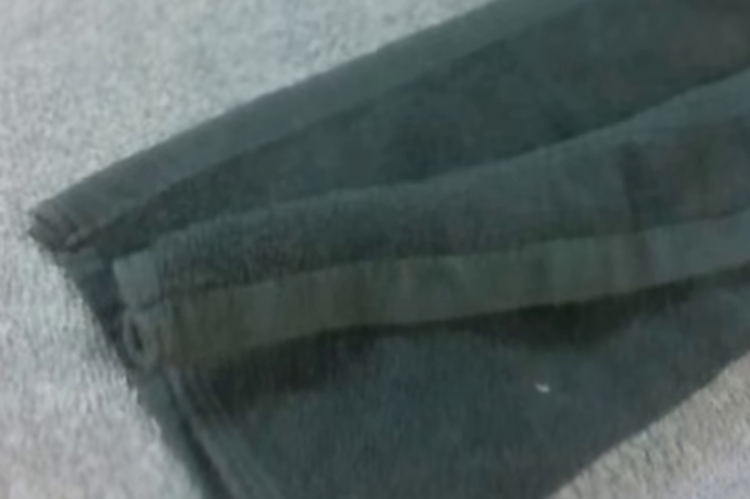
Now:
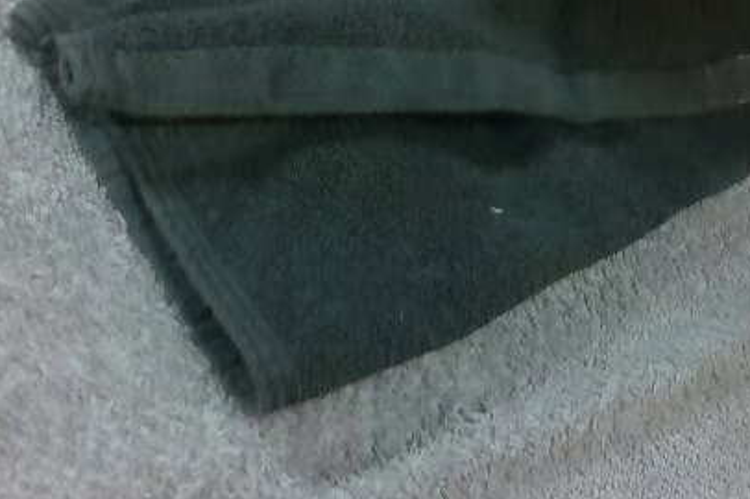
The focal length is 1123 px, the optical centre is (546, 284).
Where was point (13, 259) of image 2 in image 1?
[43, 481]
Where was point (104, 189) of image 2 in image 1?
[135, 393]
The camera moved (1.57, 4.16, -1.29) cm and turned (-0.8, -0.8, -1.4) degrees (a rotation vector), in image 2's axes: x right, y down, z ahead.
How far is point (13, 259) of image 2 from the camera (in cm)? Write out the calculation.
In image 1: (43, 481)
Lens distortion: small
Corrected for the turn = (43, 481) rotated by (0.8, 0.8, 1.4) degrees = (58, 452)
Shift in y = 452 - 259 = 193 px
Pixels from centre = 452 - 284 = 168 px
Depth = (focal length * move down - pixels from centre * move ahead) / shift = (1123 * 4.16 - 168 * (-1.29)) / 193 = (4671.68 - (-216.72)) / 193 = 4888.4 / 193 = 25.3 cm
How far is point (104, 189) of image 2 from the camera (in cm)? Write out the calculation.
In image 1: (135, 393)
Lens distortion: small
Corrected for the turn = (135, 393) rotated by (0.8, 0.8, 1.4) degrees = (151, 367)
Shift in y = 367 - 189 = 178 px
Pixels from centre = 367 - 284 = 83 px
Depth = (focal length * move down - pixels from centre * move ahead) / shift = (1123 * 4.16 - 83 * (-1.29)) / 178 = (4671.68 - (-107.07)) / 178 = 4778.75 / 178 = 26.8 cm
